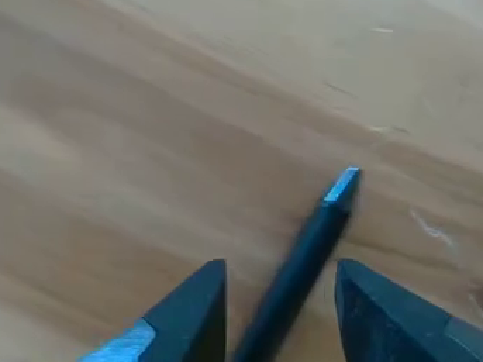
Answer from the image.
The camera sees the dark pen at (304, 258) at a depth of 4 inches.
